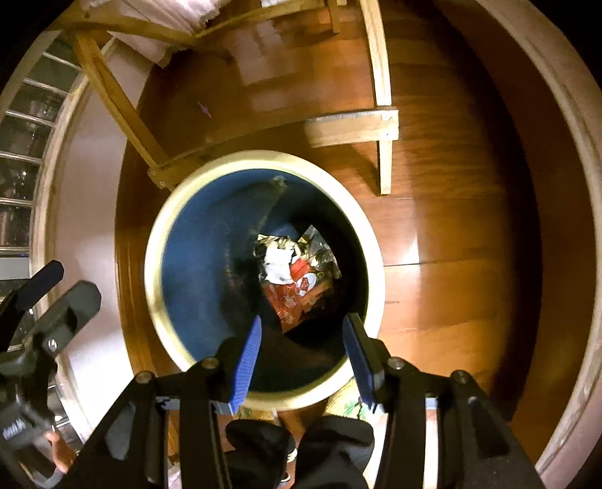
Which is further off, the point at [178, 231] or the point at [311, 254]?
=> point at [311, 254]
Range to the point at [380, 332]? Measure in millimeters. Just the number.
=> 388
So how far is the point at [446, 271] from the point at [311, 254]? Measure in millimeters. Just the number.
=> 249
